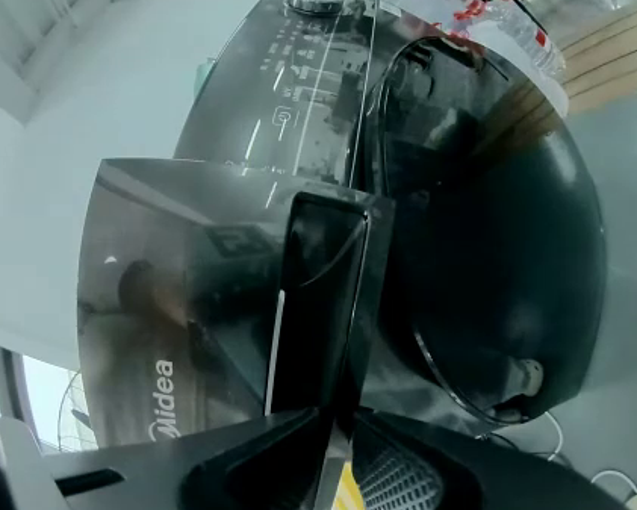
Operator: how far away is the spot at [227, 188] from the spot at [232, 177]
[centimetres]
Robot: 0.6 cm
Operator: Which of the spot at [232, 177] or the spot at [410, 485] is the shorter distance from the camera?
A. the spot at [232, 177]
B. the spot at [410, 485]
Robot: B
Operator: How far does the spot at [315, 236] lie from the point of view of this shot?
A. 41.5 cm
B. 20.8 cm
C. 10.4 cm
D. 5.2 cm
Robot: C
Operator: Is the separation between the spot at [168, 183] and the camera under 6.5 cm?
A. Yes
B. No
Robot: B
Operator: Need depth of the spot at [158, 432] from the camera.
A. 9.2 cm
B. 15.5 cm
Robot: A
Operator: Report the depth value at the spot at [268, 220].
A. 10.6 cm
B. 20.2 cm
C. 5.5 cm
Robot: A
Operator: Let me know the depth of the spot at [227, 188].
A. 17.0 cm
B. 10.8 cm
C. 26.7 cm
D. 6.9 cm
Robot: B
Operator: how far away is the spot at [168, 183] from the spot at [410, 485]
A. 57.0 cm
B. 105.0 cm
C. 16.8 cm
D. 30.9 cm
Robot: C
